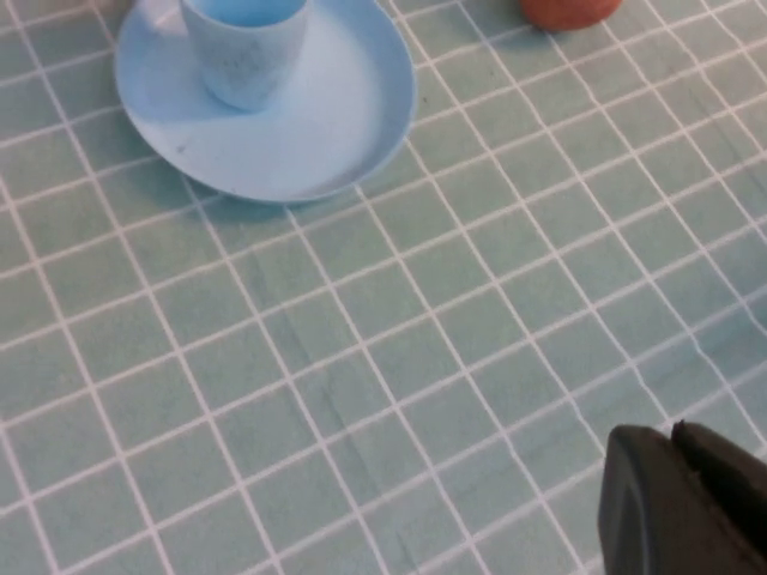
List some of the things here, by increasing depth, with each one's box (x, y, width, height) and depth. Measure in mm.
1. light blue cup: [181, 0, 131, 111]; 406 mm
2. light blue plate: [115, 0, 301, 202]; 483 mm

